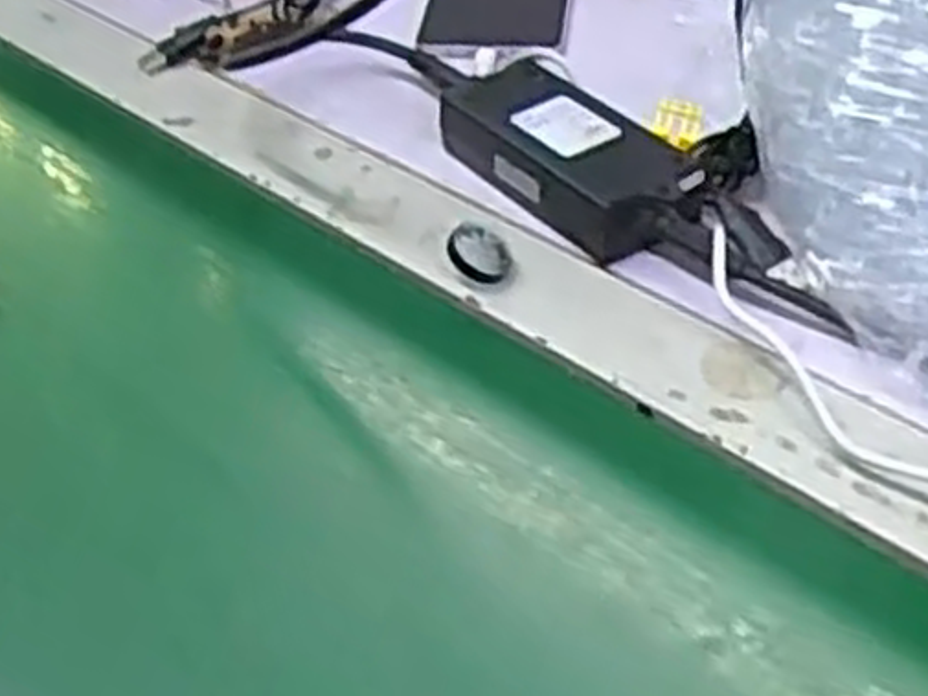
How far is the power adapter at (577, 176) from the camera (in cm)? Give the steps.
Opposite edges: (441, 91), (666, 230)
True span ≈ 11.1 cm
Apparent span = sqrt((666 - 441)^2 + (230 - 91)^2) = 264 px
Focal length ≈ 1380 px
Depth = focal length * true span / apparent span = 1380 * 11.1 / 264 = 58.0 cm
